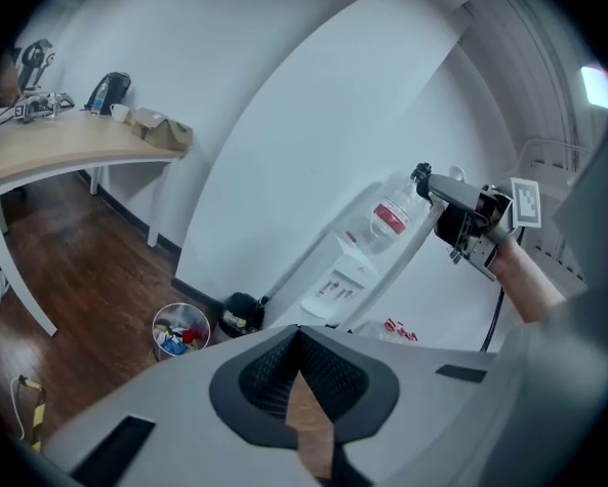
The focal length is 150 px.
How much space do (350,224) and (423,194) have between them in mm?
610

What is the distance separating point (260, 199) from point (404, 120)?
0.966m

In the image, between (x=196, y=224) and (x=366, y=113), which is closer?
(x=366, y=113)

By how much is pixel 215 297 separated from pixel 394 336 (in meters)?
1.619

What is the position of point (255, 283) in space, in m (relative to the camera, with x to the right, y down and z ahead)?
(-0.274, 0.228, 0.840)

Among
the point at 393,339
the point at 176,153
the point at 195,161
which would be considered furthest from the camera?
the point at 393,339

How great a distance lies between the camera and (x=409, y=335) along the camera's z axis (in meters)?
1.387

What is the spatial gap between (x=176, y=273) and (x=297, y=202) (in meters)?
0.850

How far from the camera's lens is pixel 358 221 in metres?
0.784

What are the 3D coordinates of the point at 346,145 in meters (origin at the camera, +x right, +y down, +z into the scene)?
(0.174, -0.407, 0.566)

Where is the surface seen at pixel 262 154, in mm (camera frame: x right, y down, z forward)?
(-165, -363, 566)

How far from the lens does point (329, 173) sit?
2.019 ft

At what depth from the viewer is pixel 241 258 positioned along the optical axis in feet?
2.520

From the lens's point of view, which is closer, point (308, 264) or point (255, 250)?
point (255, 250)

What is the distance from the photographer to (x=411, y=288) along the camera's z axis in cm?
125.3

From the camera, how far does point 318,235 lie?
977mm

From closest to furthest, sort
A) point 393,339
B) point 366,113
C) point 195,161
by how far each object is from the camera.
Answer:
point 366,113 → point 195,161 → point 393,339

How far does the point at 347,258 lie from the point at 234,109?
1002 millimetres

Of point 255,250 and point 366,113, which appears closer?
point 366,113

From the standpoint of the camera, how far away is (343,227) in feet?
2.817

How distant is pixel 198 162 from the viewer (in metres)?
0.755

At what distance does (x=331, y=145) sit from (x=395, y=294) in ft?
4.372

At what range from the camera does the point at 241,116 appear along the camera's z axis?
49.3 cm
